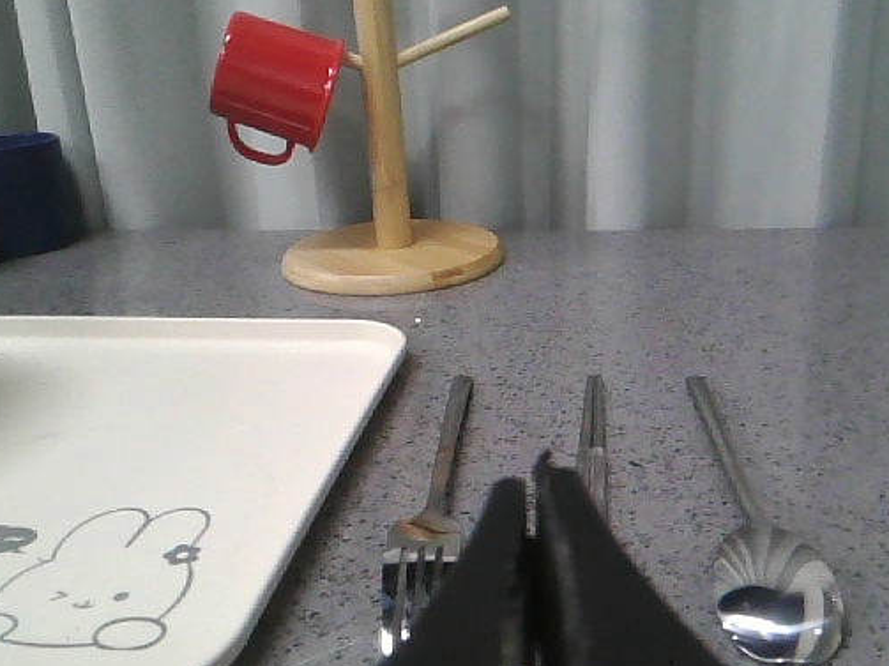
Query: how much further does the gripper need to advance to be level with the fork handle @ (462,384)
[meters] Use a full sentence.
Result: Along the gripper's pointing direction, the fork handle @ (462,384) lies ahead of the fingertips by 0.27 m.
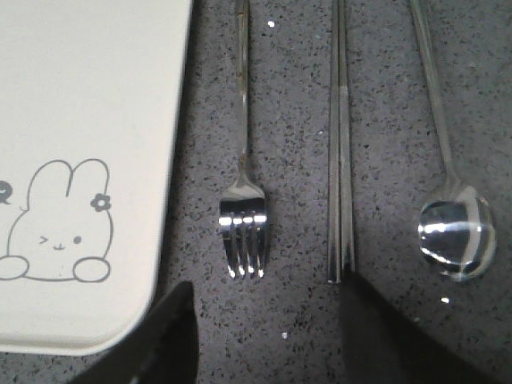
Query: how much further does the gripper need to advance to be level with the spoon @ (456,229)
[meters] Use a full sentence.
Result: Along the gripper's pointing direction, the spoon @ (456,229) lies ahead of the fingertips by 0.10 m.
